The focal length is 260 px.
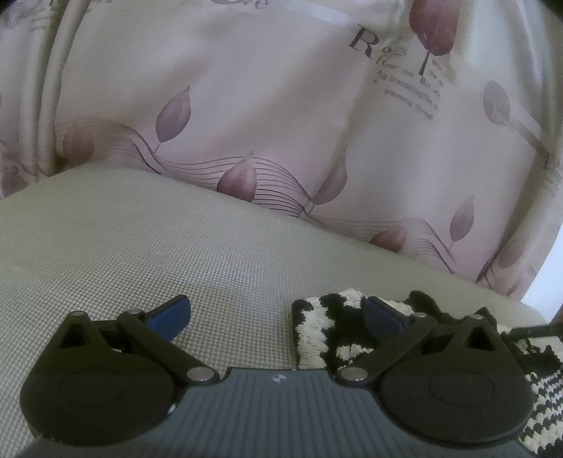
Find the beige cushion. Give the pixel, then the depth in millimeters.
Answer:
(176, 247), 235 millimeters

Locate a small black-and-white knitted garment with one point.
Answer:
(327, 331)

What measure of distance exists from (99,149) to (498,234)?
30.08 inches

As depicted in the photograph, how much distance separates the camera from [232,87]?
12.74 inches

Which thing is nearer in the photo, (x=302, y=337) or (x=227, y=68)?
(x=302, y=337)

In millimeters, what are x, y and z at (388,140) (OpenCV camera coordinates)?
(150, -122, 309)

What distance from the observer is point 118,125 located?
32.8 centimetres

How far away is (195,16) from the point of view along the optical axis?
0.849 feet

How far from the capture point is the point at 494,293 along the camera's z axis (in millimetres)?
426

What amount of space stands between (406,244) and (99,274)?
0.433m

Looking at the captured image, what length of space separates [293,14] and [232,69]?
4.77 inches

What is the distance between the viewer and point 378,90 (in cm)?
27.4

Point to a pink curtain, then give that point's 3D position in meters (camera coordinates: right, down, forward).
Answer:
(282, 106), at (0.009, -0.175, 0.332)

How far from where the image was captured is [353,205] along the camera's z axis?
0.369 meters

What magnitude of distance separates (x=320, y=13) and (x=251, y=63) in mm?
126

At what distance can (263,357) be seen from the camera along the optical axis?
157 millimetres

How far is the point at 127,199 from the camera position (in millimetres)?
279

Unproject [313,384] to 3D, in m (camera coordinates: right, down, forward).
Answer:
(0.009, 0.037, 0.056)

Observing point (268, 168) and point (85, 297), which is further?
point (268, 168)
